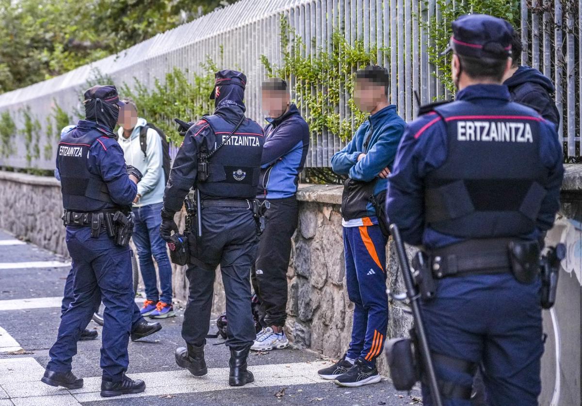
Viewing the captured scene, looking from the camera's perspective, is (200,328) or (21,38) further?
(21,38)

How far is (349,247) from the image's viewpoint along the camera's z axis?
10.8 meters

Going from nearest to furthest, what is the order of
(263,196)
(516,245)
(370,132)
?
(516,245)
(370,132)
(263,196)

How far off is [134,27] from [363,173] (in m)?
23.9

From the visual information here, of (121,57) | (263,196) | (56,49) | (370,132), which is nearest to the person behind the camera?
(370,132)

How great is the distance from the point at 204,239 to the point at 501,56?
5020 millimetres

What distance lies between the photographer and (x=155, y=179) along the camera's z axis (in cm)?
1531

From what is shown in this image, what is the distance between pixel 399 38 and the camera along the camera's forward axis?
11.7 meters

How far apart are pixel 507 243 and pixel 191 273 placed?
5401mm

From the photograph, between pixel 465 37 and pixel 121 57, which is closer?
pixel 465 37

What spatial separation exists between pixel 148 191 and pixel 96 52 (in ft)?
104

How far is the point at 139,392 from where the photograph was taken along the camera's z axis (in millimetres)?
10394

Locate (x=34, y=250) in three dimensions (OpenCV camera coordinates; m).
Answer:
(-4.68, 0.87, 27.95)

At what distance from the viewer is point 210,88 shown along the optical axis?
58.5 ft

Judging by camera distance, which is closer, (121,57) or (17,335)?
(17,335)

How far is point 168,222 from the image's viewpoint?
1094cm

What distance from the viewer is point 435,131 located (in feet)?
19.3

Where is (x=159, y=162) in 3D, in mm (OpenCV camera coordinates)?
(-1316, -411, 15388)

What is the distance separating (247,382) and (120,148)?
1878 millimetres

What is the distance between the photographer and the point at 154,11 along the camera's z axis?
3145cm

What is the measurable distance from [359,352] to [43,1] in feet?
173

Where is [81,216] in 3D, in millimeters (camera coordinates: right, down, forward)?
(-1426, 91, 10424)

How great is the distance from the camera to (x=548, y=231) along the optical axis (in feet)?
28.0
